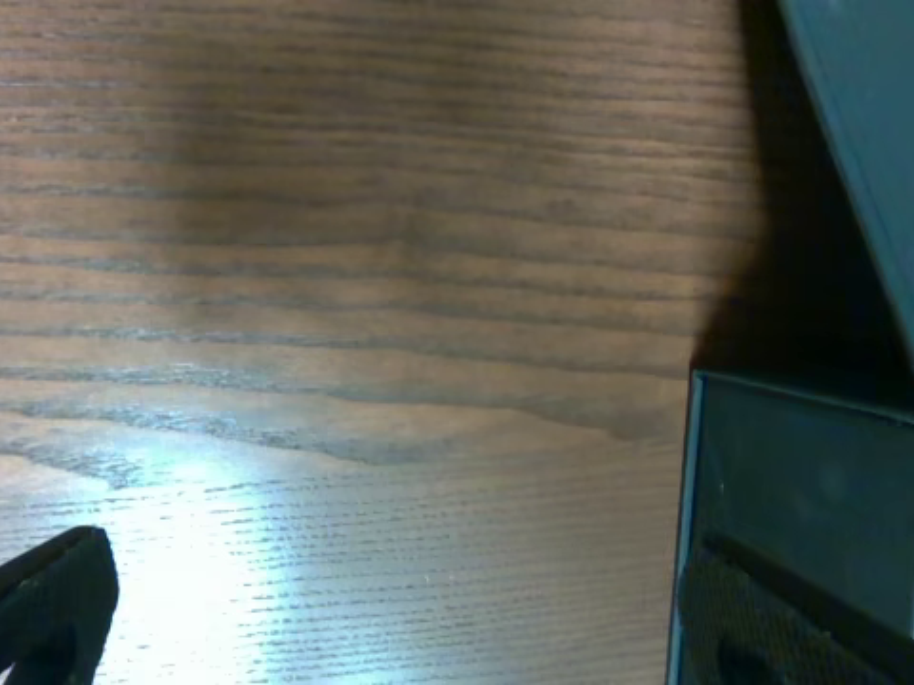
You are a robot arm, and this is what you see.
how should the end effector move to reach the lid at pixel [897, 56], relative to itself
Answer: 5.6 inches to the right, 2.7 inches up and 4.7 inches forward from the fingertips.
